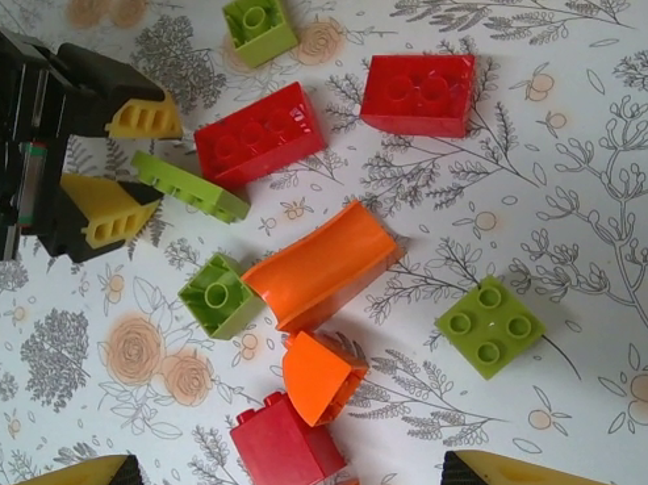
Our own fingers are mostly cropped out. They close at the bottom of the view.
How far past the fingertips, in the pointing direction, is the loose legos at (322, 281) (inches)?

That'd be 5.7 inches.

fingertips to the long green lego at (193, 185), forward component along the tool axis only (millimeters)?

The long green lego at (193, 185): 189 millimeters.

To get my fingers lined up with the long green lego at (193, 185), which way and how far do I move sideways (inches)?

Probably 1.9 inches left.

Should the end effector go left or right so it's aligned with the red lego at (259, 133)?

Looks like left.

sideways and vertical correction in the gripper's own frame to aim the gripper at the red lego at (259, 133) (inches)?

It's 0.5 inches left and 1.1 inches up in the gripper's frame.

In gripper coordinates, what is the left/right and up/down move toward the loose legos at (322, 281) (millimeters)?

Go 17 millimeters right and 29 millimeters down.

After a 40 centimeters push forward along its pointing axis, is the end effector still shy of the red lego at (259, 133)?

no

